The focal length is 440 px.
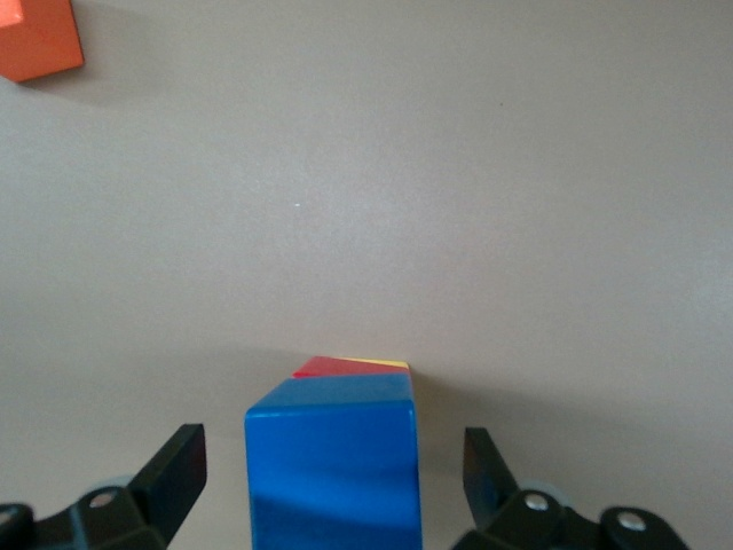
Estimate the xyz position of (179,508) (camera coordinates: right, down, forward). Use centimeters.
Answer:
(-5.5, 6.7, 12.8)

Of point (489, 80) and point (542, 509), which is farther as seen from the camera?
point (489, 80)

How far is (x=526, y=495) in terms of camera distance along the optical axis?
0.352ft

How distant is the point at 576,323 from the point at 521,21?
0.617 ft

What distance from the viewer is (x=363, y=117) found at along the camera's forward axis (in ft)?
0.898

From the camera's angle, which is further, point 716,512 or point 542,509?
point 716,512

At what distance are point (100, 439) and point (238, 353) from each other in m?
0.103

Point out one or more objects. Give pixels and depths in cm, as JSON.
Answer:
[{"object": "bright blue matte cube", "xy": [332, 464], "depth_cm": 12.8}]

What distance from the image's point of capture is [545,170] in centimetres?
26.7

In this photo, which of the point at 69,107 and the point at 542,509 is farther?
the point at 69,107

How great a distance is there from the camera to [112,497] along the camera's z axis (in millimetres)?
107

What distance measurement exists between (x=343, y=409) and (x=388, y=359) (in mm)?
140

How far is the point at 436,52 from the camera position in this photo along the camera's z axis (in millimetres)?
273

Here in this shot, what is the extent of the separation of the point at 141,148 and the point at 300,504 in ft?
0.804

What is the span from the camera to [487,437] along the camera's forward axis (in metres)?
0.138

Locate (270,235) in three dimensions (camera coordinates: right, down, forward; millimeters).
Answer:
(-61, -26, 274)

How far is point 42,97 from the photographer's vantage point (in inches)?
11.15

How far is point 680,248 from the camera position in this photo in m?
0.262
